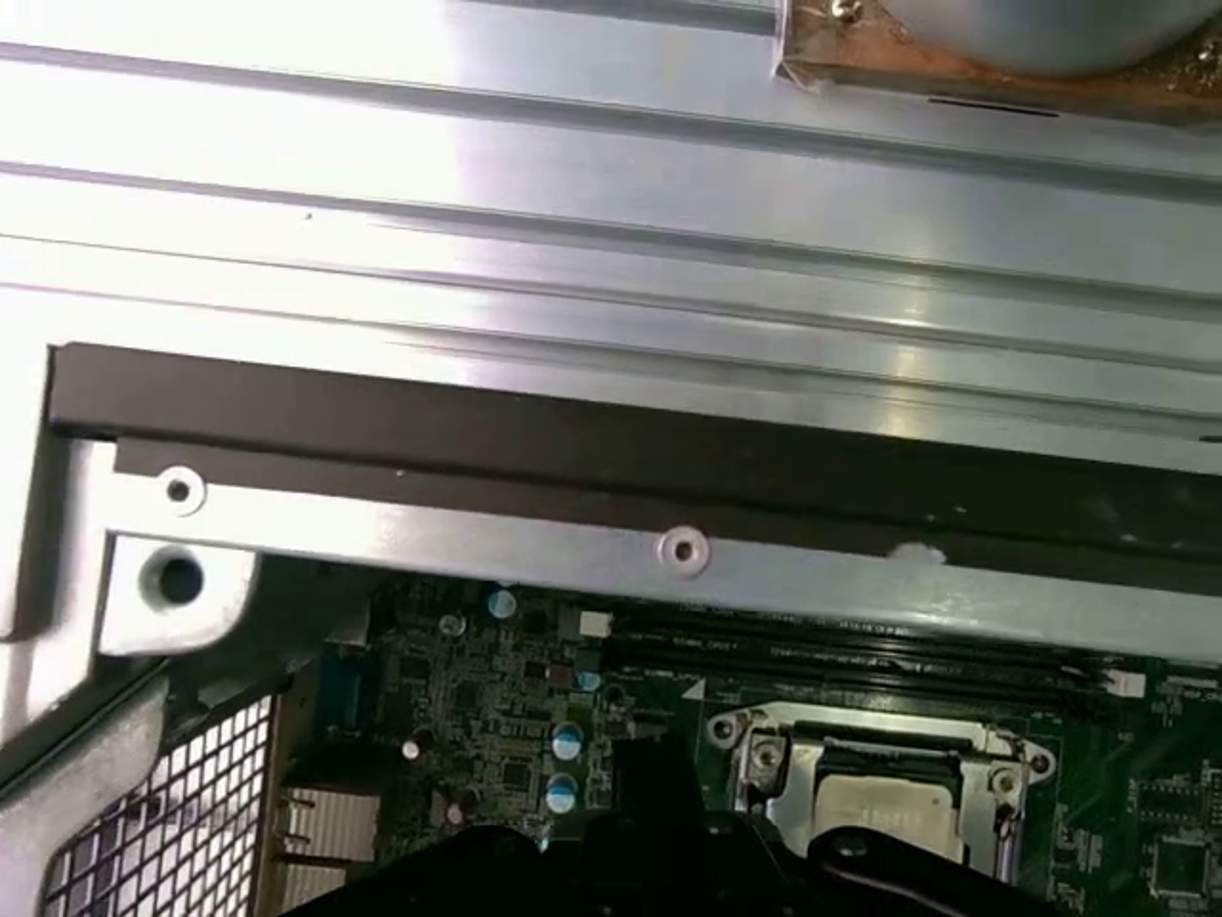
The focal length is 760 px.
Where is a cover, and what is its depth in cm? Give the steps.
Position in the image: (871, 736)
Endpoints: (730, 767), (1024, 806)
Span in pixels = √((1024 - 730)² + (806 - 767)²) = 297 px
Real span ≈ 8.5 cm
Depth = focal length · real span / span in pixels = 760 · 8.5 / 297 = 21.8 cm
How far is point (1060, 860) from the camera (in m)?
0.22
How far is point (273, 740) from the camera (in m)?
0.18
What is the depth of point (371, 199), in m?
0.25
